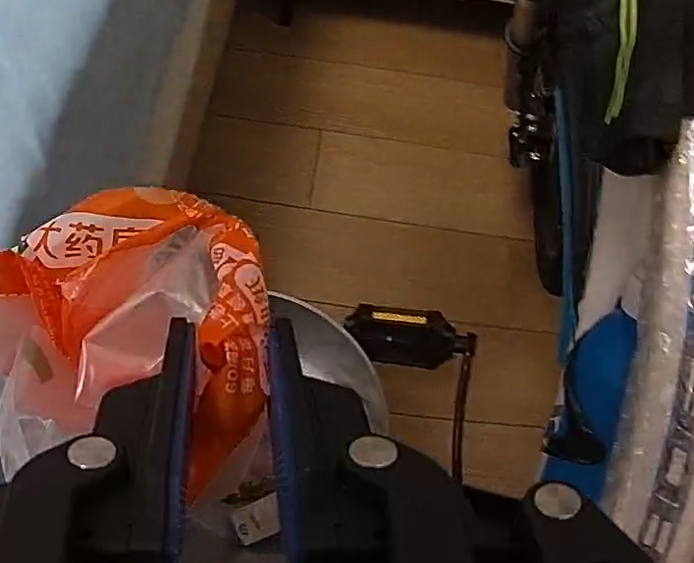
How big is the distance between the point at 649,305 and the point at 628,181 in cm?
10.5

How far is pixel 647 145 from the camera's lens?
0.654 ft

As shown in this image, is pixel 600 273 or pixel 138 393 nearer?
pixel 138 393

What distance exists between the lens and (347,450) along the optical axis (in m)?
0.084

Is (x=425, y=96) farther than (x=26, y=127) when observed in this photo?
Yes

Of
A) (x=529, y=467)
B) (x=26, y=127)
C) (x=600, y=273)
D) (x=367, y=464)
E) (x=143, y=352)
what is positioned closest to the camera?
(x=367, y=464)

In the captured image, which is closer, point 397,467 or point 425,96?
point 397,467

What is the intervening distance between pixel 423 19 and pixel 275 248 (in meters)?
0.464

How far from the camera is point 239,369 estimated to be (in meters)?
0.119

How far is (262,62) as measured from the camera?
2.840 feet

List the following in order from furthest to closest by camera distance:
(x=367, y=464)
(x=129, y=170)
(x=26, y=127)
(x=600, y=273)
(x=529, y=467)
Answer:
(x=529, y=467) > (x=129, y=170) > (x=600, y=273) > (x=26, y=127) > (x=367, y=464)

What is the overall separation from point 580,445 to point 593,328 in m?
0.060

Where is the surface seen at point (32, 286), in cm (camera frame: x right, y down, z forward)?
(-7.6, 0.3, 13.3)

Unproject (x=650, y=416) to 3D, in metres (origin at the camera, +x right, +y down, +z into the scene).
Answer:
(0.115, 0.053, 0.204)

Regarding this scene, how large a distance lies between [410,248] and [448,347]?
32.9 centimetres

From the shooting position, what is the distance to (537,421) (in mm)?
754

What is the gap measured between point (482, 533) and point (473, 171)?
2.666 feet

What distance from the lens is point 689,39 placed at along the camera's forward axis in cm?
19.0

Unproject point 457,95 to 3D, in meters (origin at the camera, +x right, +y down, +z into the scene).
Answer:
(0.176, -0.276, 0.884)

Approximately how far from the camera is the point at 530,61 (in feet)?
1.578

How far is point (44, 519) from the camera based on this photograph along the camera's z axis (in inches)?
2.47

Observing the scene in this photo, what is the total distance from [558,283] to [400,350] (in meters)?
0.248

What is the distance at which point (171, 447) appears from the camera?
0.083 m
